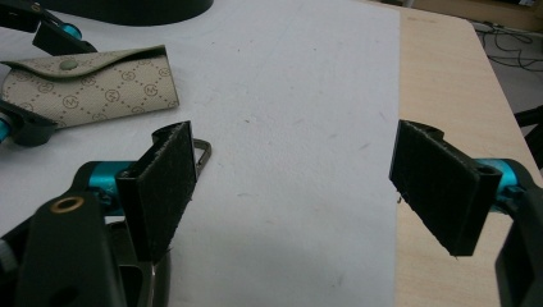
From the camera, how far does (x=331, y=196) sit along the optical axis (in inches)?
6.49

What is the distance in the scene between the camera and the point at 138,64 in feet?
0.64

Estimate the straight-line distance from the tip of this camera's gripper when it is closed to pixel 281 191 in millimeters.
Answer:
54

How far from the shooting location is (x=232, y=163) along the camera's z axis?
0.18 meters

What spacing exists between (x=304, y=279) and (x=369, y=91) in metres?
0.17

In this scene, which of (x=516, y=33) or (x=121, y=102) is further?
(x=516, y=33)

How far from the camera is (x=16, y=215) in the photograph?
0.464 ft

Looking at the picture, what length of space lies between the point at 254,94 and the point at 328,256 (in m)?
0.14

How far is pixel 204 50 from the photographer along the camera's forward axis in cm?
26.6

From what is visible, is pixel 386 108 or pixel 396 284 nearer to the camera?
pixel 396 284

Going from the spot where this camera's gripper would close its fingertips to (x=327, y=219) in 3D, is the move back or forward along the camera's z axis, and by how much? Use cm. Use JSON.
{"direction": "forward", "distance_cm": 4.2}

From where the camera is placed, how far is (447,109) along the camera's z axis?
0.854 feet

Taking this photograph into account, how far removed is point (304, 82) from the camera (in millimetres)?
243

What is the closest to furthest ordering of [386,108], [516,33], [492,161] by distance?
[492,161], [386,108], [516,33]

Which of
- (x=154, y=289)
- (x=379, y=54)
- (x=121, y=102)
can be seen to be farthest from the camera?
(x=379, y=54)

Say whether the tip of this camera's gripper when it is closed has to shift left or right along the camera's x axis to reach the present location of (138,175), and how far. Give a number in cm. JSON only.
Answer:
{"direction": "left", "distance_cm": 4.1}

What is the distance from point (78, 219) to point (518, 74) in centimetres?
227.9

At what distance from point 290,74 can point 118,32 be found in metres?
0.18

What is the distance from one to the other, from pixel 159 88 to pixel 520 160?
280 millimetres

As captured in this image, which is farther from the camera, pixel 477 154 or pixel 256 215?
pixel 477 154

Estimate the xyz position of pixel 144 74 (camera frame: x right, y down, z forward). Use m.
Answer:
(-0.087, -0.055, 0.191)

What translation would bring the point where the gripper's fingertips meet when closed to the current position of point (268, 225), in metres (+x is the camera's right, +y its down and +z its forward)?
(-0.010, 0.030, 0.037)

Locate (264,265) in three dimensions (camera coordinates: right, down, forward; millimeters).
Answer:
(-3, 54, 135)

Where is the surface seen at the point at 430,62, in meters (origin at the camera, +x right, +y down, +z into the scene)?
(0.188, -0.108, 0.323)

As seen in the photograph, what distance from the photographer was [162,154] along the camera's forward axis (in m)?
0.08

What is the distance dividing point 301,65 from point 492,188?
212mm

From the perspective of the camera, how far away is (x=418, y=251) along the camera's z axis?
154 mm
